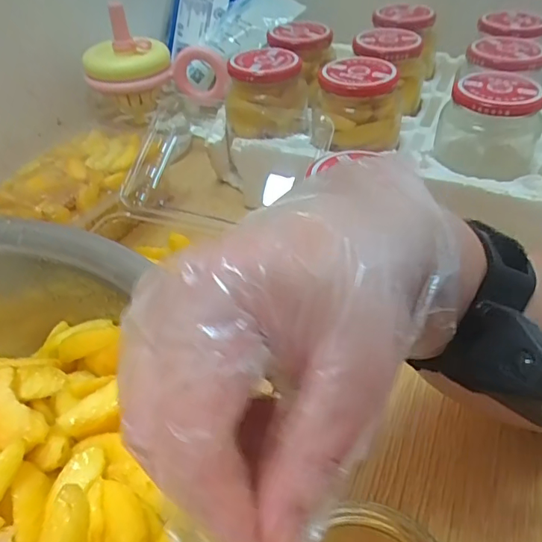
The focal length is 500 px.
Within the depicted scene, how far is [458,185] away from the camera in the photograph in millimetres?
409

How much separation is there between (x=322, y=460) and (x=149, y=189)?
37.4 centimetres

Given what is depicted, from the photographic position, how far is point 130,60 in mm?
553

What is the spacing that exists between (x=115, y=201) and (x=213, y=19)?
458 mm

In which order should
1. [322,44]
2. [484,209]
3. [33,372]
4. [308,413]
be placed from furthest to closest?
[322,44] > [484,209] > [33,372] > [308,413]

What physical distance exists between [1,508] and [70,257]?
0.469 feet

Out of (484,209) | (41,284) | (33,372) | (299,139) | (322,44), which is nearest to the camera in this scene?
(33,372)

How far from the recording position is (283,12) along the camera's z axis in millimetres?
703

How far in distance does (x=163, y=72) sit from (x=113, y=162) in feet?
0.504

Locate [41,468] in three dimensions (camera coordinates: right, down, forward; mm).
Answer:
(-109, 94, 236)

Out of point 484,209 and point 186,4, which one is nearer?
point 484,209

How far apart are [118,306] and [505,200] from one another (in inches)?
12.28

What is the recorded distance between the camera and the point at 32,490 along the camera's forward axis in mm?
223

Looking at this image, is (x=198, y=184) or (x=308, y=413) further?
(x=198, y=184)

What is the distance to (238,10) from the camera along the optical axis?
2.390 ft

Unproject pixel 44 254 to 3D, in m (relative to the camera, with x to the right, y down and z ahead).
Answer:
(-0.141, -0.010, 0.308)

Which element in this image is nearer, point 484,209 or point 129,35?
point 484,209

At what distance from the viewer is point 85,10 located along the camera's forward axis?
1.721 feet

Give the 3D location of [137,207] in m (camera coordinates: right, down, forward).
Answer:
(-0.122, -0.058, 0.453)

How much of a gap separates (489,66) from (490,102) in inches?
3.21

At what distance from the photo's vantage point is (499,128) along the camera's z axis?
43.9 cm

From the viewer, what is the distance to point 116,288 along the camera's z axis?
0.954ft

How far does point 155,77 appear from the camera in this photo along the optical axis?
1.829 ft
